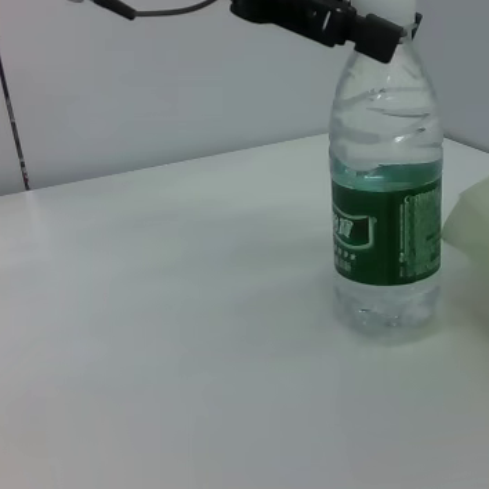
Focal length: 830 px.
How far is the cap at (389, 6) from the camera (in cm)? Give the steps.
Real span ~ 3.2 cm
Endpoints: (352, 6), (416, 6)
Span in pixels = 416 - 352 = 64 px
Distance = focal length * real span / span in pixels = 830 * 3.2 / 64 = 41.5 cm
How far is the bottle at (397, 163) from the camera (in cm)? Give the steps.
Real span ~ 5.8 cm
Endpoints: (330, 163), (441, 163)
Span in pixels = 441 - 330 = 111 px
Distance = focal length * real span / span in pixels = 830 * 5.8 / 111 = 43.4 cm
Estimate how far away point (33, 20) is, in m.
0.77
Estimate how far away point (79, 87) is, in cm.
80.2
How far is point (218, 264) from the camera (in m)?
0.58
